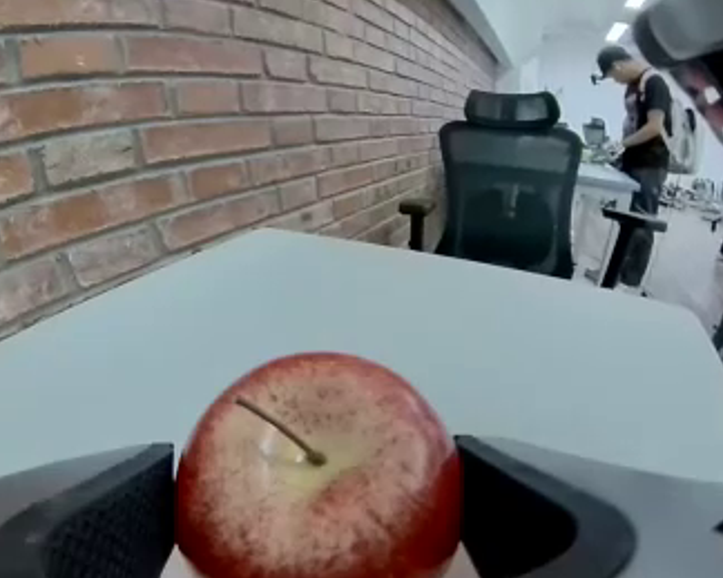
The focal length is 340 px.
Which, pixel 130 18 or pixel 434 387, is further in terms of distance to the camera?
pixel 130 18

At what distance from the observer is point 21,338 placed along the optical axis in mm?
235

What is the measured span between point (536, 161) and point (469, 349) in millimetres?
1138

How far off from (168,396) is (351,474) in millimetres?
178

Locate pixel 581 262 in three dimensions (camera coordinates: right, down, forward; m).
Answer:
(1.621, -0.197, 2.286)

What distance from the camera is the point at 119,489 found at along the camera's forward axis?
60 mm

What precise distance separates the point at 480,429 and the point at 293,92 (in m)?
0.589

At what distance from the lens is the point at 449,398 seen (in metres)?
0.203

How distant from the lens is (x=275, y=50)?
479 mm

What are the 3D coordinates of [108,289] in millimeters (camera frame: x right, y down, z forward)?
(-296, -1, 331)

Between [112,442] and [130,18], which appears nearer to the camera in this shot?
[112,442]

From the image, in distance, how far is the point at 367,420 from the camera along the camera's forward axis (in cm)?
8.5

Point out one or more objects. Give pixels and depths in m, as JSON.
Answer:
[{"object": "apple", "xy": [317, 494], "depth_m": 0.072}]

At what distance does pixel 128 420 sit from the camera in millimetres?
174

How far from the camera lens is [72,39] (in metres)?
0.226

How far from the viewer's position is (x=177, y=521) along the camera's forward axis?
74mm

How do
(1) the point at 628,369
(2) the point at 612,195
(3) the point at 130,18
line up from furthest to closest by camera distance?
(2) the point at 612,195 > (3) the point at 130,18 > (1) the point at 628,369

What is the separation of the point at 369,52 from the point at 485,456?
35.33 inches
